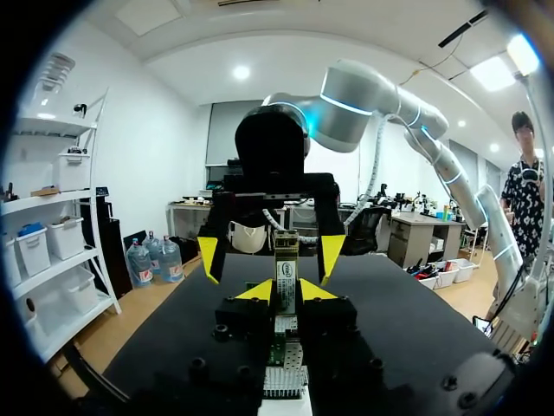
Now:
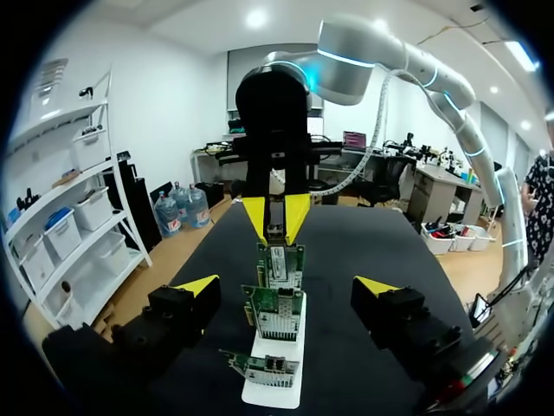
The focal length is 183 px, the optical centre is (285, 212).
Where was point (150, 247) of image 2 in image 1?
[119, 294]
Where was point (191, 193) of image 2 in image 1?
[165, 245]
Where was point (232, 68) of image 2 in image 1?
[214, 122]
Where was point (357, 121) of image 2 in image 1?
hidden
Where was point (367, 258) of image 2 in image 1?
[361, 303]
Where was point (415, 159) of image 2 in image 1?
[390, 209]
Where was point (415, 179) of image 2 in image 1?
[391, 228]
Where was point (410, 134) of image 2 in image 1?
[384, 185]
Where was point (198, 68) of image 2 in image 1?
[183, 118]
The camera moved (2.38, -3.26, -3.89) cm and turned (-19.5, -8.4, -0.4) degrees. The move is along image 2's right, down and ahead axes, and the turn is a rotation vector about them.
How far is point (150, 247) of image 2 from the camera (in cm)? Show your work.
Same point in image 1: (119, 294)
Lens distortion: too large to triangulate
Estimated depth ≈ 145.6 cm
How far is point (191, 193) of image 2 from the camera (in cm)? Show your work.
Same point in image 1: (165, 245)
Lens distortion: too large to triangulate
Estimated depth ≈ 177.4 cm
